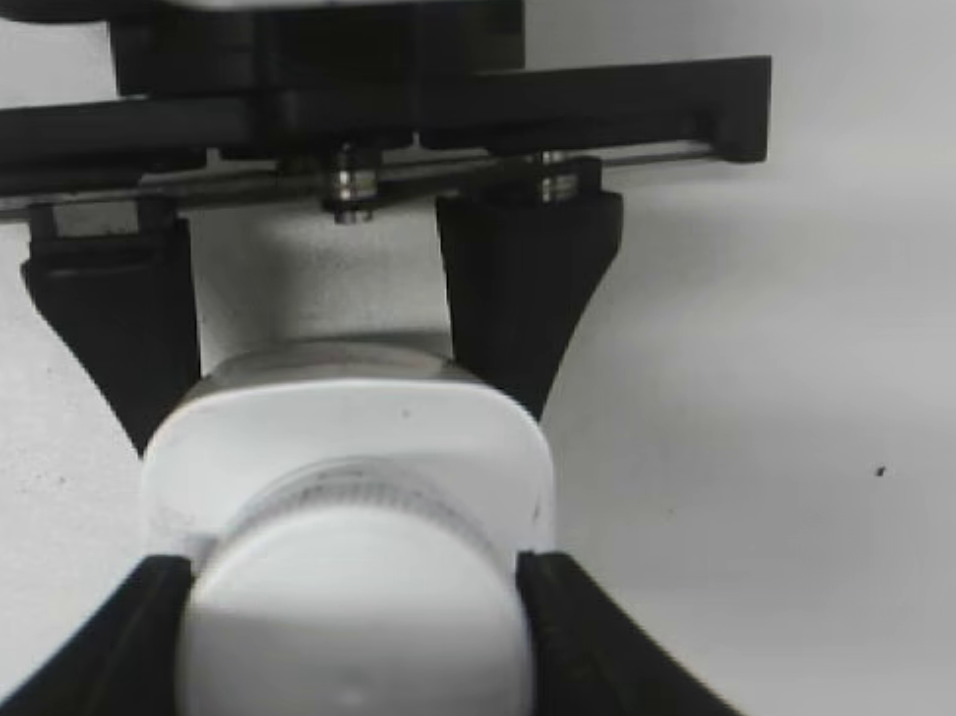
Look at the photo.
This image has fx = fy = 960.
> What is the fingertip distance to the white cap seen at (353, 697)? Reply in plain English.
The white cap seen at (353, 697) lies roughly 24 mm from the fingertips.
